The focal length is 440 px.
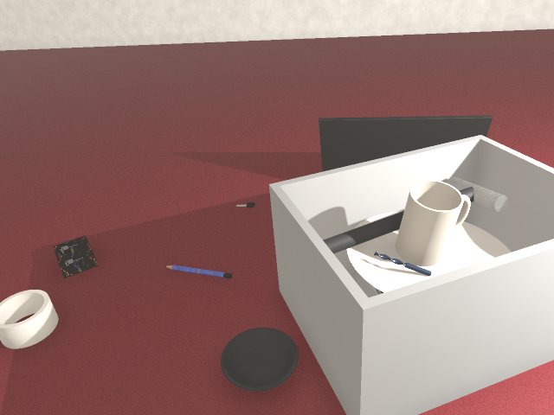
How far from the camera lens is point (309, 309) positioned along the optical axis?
0.640 meters

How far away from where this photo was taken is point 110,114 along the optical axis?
70.13 inches

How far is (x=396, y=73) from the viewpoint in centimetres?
196.2

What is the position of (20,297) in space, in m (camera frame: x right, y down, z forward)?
(-0.452, 0.159, 0.780)

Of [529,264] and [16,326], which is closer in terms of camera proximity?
[529,264]

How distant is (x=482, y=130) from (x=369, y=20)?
2.024 m

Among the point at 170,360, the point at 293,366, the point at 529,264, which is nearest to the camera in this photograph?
the point at 529,264

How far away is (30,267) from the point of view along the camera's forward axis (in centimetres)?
92.7

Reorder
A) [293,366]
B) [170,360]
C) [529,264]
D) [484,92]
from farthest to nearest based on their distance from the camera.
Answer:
[484,92] > [170,360] > [293,366] > [529,264]

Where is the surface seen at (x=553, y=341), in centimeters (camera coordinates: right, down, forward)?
(38.0, 18.5, 60.9)

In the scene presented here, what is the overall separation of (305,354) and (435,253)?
247mm

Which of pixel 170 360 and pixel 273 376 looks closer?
pixel 273 376

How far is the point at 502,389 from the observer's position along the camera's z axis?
601mm

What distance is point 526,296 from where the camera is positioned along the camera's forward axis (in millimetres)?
534

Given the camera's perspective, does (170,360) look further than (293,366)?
Yes

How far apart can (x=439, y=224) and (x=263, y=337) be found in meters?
0.315

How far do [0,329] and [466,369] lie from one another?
27.62 inches

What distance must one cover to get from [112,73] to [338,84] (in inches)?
50.57

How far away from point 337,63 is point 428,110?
796mm

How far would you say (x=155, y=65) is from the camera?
8.184ft

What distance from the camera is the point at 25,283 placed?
0.883 metres

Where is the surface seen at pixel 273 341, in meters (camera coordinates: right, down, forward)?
(-0.005, 0.208, 0.689)

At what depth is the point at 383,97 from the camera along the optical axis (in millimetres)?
1700
